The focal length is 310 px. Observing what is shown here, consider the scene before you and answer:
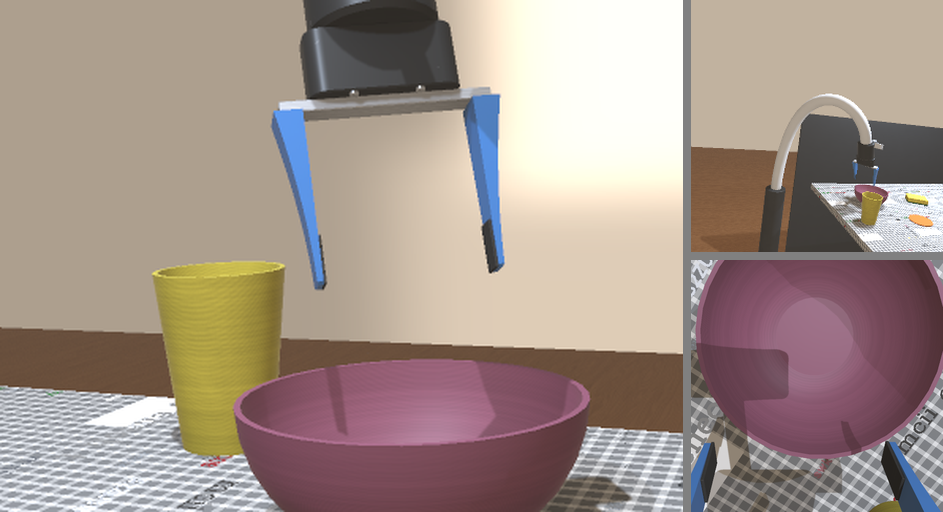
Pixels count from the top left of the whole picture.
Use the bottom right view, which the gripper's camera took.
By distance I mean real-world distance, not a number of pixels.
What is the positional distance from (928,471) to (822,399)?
11.8 cm

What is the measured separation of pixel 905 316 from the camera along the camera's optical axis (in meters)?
0.22

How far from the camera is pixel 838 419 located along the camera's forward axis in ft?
0.78

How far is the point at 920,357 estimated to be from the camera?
217mm

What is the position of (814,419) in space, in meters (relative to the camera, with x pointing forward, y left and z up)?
(0.237, 0.002, -0.026)

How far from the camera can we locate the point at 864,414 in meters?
0.23

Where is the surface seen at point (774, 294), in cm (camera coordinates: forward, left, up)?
(23.3, 3.3, 7.0)

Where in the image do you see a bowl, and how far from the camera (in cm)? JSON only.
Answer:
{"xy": [822, 349], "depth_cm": 24.8}

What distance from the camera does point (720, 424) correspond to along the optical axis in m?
0.26

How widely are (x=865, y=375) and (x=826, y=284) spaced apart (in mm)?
76

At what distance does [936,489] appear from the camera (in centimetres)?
28.4

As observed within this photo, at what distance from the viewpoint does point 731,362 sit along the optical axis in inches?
8.61

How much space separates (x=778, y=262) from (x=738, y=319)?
0.161 feet

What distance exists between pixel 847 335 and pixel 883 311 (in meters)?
0.03

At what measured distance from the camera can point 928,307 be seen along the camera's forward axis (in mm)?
205
